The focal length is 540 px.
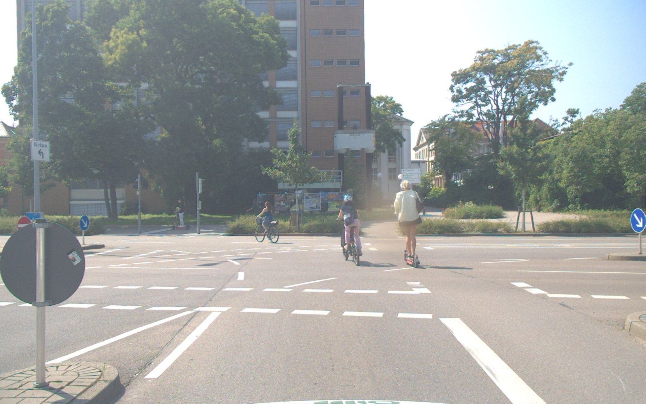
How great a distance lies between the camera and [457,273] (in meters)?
10.7

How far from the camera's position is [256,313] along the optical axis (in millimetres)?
7002

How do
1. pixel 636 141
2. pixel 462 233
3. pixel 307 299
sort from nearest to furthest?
pixel 307 299 < pixel 462 233 < pixel 636 141

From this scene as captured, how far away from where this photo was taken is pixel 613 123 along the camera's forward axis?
32.1m

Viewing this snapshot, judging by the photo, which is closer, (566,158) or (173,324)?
(173,324)

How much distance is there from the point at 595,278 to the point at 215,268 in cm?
800

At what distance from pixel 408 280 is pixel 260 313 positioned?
3698mm

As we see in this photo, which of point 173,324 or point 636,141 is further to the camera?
point 636,141

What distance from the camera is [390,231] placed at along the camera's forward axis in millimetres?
29407

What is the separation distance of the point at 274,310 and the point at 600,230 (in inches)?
945

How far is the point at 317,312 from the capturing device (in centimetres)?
704

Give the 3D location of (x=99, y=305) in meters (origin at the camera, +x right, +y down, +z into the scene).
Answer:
(-3.28, 1.46, 7.79)

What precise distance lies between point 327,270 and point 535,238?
1475 centimetres

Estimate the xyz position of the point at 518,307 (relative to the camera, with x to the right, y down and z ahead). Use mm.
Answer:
(2533, 1375, 7232)

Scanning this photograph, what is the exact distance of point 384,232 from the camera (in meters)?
29.4

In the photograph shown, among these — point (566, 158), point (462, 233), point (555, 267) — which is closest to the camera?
point (555, 267)

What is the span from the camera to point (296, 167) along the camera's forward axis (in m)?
29.7

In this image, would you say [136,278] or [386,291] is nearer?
[386,291]

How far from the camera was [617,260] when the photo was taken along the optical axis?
13114 millimetres

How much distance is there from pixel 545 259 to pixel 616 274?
10.2 ft

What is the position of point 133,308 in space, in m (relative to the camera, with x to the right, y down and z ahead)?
(-2.72, 1.46, 7.58)

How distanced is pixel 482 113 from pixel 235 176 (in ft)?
104

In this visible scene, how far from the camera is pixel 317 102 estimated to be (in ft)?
224
